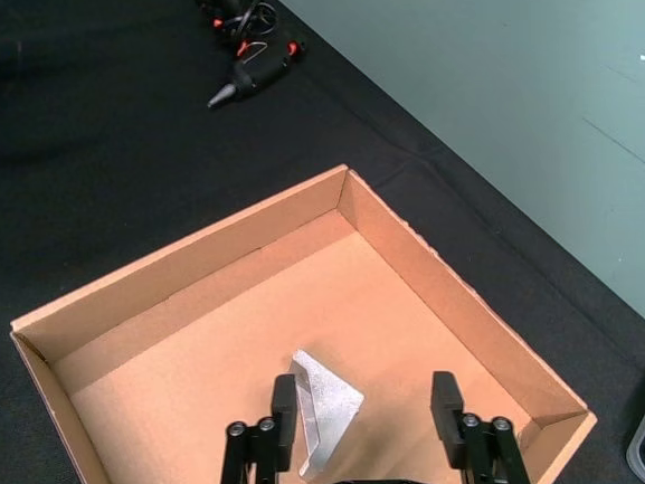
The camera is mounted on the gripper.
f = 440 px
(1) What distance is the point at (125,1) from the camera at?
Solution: ~42.0cm
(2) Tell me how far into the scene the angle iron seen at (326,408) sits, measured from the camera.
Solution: ~20.0cm
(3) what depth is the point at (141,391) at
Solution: ~22.4cm
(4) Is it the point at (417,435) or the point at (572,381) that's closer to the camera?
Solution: The point at (417,435)
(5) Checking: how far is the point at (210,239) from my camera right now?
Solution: ~24.4cm
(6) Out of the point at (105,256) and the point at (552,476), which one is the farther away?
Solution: The point at (105,256)
